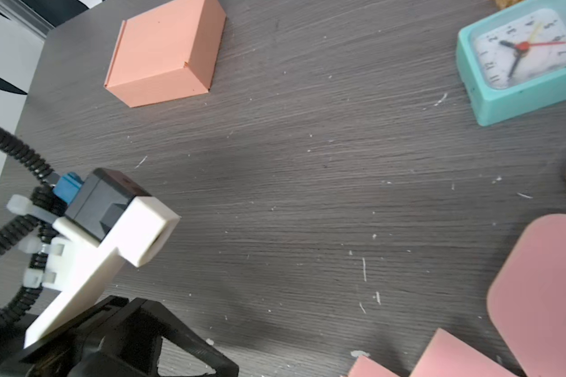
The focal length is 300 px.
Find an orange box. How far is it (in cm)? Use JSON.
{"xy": [164, 58], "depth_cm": 35.5}
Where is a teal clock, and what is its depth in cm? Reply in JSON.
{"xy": [531, 53], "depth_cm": 18.4}
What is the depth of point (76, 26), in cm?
61.2
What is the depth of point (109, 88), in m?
0.402
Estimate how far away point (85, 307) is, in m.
0.165
